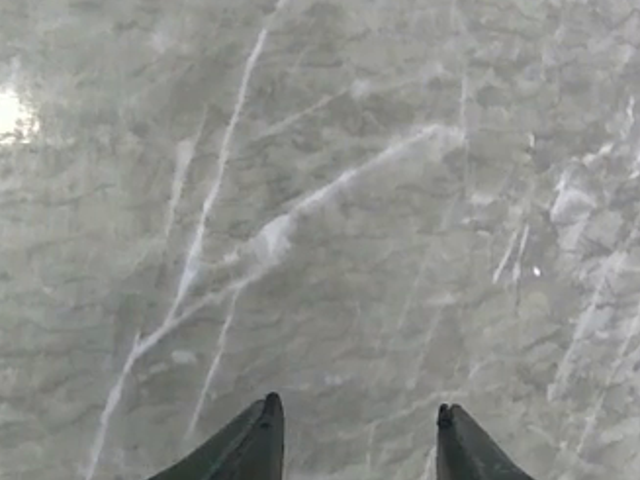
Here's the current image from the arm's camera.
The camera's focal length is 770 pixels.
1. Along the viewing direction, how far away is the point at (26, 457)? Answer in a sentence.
The distance between the lens and the point at (26, 457) is 0.266 meters.
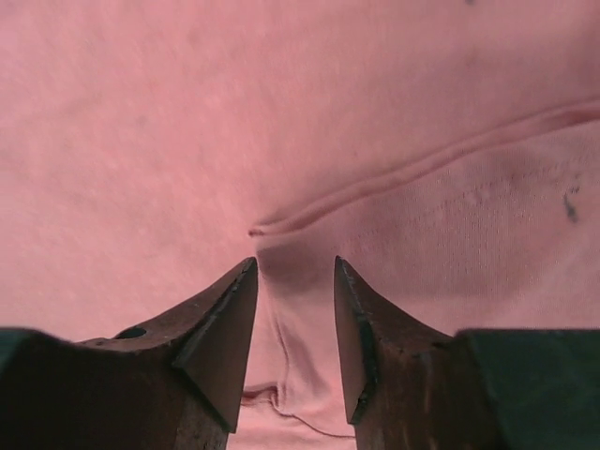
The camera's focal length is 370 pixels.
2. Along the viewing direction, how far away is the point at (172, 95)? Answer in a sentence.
The distance between the lens and the point at (172, 95) is 0.149 meters.
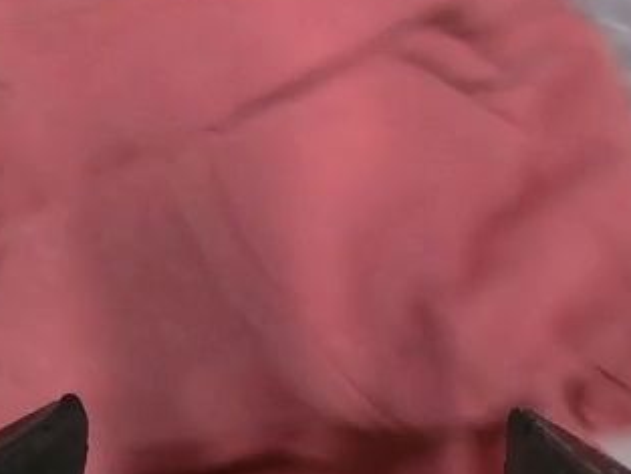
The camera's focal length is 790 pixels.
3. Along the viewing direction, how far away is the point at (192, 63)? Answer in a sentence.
The distance between the lens and the point at (192, 63) is 0.178 meters.
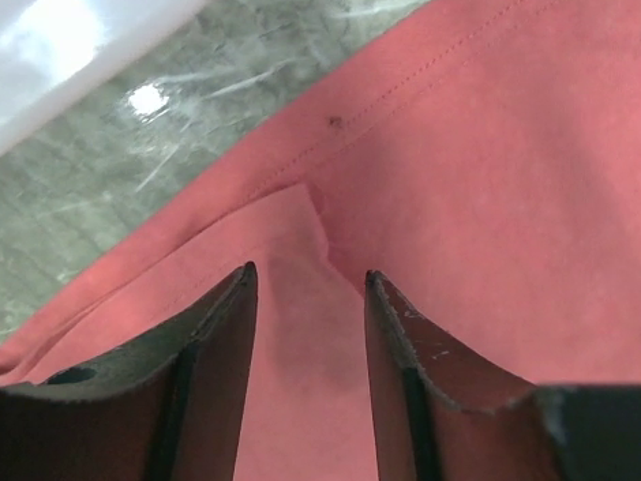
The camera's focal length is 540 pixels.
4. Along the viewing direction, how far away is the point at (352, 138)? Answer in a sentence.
The distance between the lens and the point at (352, 138) is 0.161 meters.
